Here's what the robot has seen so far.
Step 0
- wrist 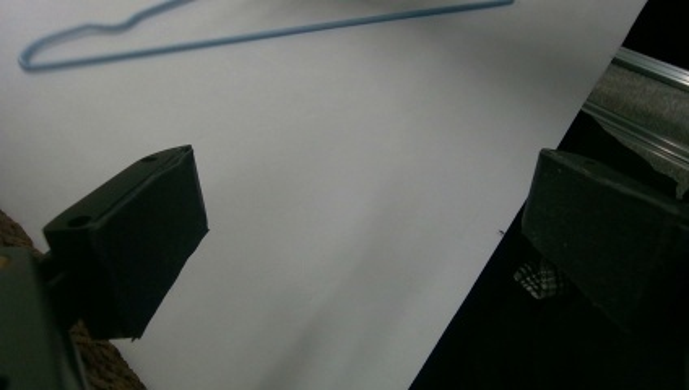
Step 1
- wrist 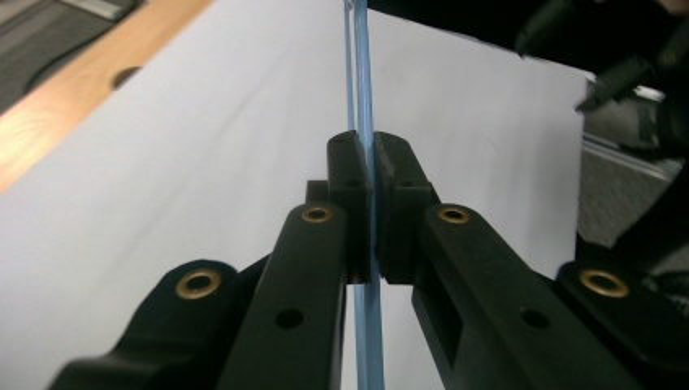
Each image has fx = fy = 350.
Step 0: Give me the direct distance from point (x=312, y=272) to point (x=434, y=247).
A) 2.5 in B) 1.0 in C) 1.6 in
A) 2.5 in
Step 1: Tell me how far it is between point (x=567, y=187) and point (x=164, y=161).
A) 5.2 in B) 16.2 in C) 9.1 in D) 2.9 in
B) 16.2 in
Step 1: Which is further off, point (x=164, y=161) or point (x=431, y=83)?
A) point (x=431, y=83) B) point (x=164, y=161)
A) point (x=431, y=83)
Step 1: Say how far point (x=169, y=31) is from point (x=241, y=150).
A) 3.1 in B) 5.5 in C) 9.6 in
C) 9.6 in
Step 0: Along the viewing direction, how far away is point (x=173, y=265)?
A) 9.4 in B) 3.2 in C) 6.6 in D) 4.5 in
B) 3.2 in
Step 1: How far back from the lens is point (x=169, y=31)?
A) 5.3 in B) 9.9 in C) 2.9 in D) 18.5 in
D) 18.5 in
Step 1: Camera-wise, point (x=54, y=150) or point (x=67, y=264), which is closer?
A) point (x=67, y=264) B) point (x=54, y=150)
A) point (x=67, y=264)
